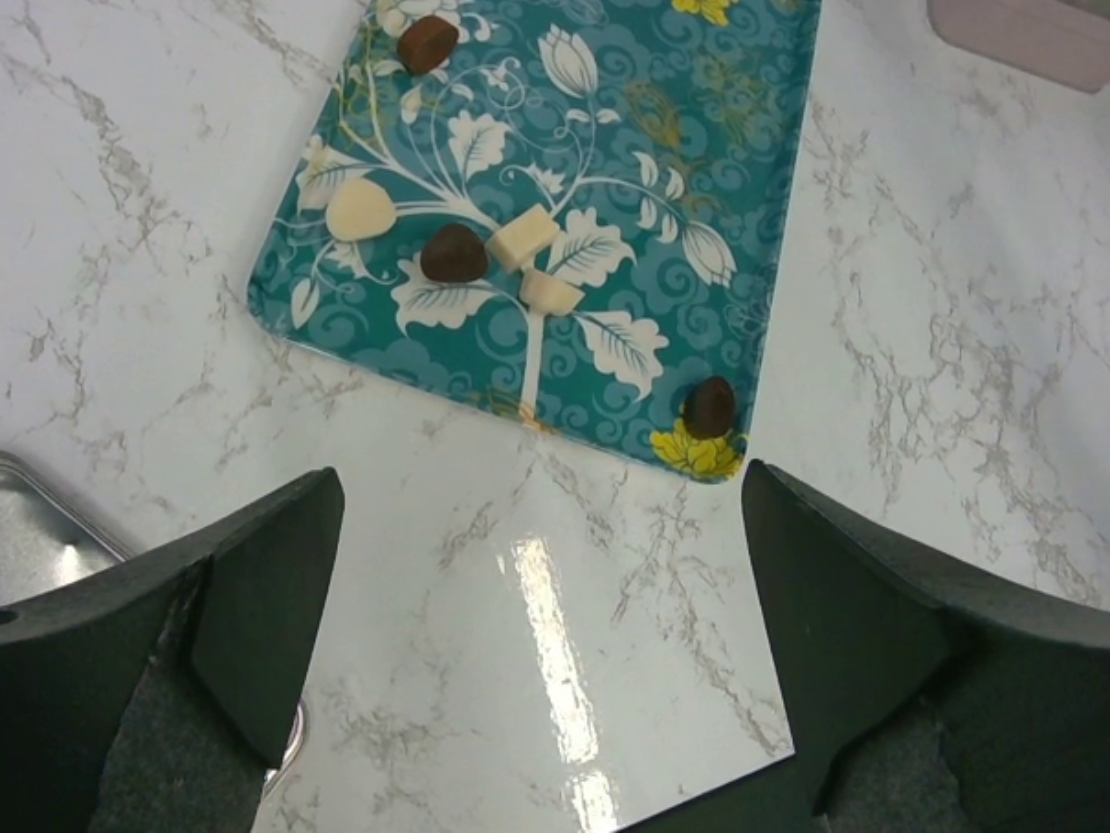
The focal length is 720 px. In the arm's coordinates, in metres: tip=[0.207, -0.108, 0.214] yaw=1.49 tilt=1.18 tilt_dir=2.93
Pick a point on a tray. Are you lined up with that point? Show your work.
Tray: at (622, 90)
Going straight down, the gripper lands at: (413, 552)
Error right in the image ≈ 0.110 m
Error up in the image ≈ 0.273 m
Image right, in the arm's axes = (cos(yaw), sin(yaw)) = (cos(1.49), sin(1.49)) = (0.081, 0.997)
Image up, in the arm's axes = (-sin(yaw), cos(yaw)) = (-0.997, 0.081)
Move = error right × image right + error up × image up = 0.110 × (0.081, 0.997) + 0.273 × (-0.997, 0.081) = (-0.263, 0.132) m
Goal = tip + move = (0.207, -0.108) + (-0.263, 0.132) = (-0.056, 0.024) m
Length of the move = √((-0.263)² + 0.132²) = 0.294 m
Lined up (within 0.02 m)? 0.294 ≥ 0.02, so no
